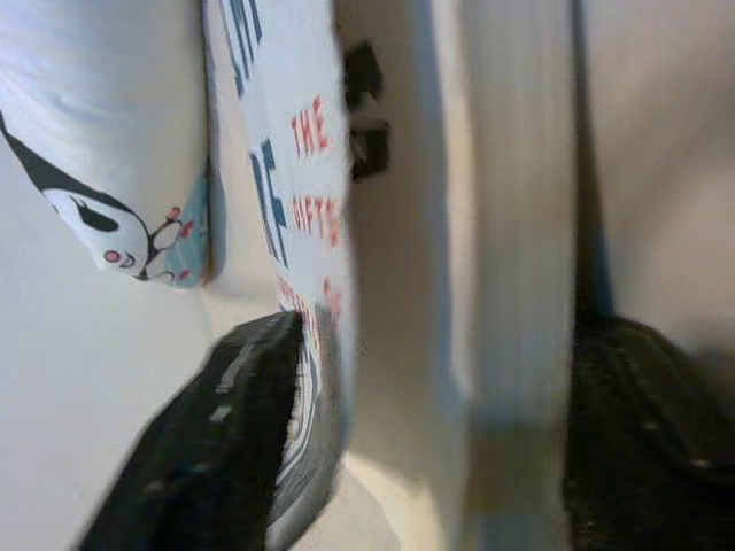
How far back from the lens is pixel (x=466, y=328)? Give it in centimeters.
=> 7.7
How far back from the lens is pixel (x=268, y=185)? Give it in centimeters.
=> 14.5
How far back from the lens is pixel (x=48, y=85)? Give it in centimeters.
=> 22.9
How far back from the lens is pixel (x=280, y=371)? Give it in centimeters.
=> 8.4
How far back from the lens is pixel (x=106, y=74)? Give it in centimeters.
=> 23.3
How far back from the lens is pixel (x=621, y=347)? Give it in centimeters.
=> 7.2
